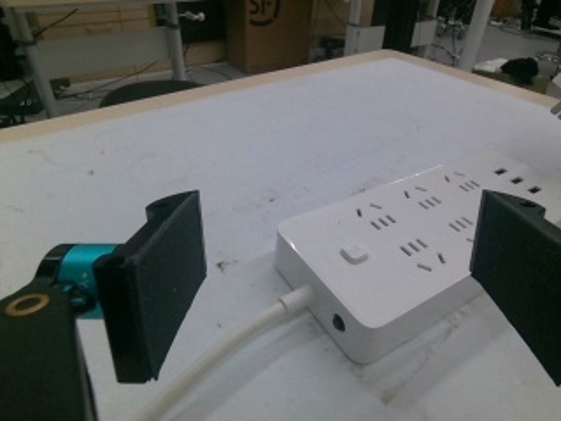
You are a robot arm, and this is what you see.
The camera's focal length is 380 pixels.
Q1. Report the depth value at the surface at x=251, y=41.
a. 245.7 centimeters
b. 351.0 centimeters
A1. a

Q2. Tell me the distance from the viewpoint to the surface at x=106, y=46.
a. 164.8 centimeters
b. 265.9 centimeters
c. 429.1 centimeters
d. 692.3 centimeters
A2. a

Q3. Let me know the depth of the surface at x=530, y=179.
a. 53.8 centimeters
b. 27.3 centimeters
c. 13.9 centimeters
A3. b

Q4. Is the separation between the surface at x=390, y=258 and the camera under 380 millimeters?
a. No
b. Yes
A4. b

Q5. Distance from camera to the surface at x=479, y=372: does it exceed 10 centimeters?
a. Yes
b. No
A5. a

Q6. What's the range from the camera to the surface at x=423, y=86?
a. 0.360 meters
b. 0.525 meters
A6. b

